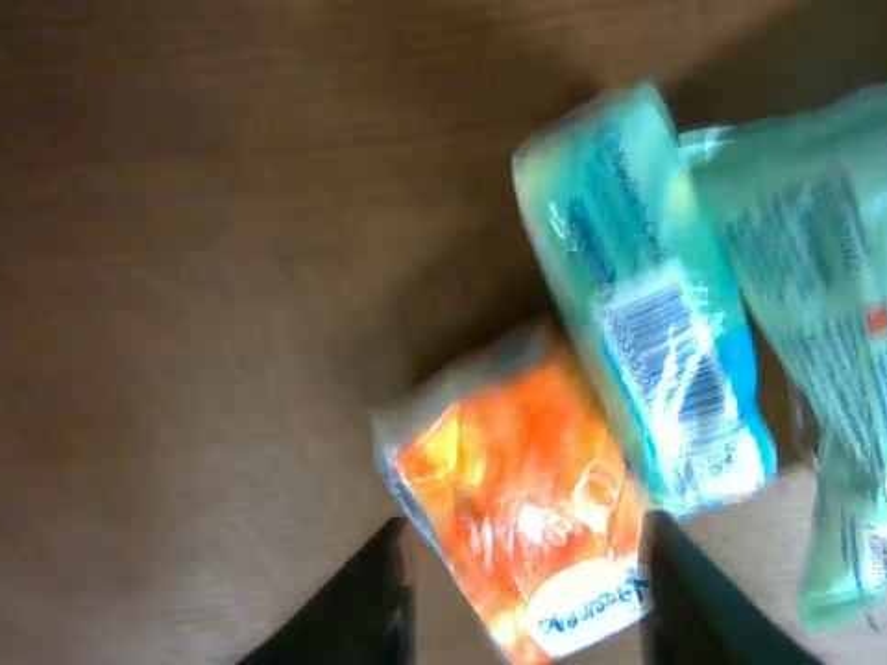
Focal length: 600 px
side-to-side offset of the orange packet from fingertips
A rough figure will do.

My estimate is 3 millimeters left.

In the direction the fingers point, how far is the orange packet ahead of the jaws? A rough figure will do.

32 millimeters from the fingertips.

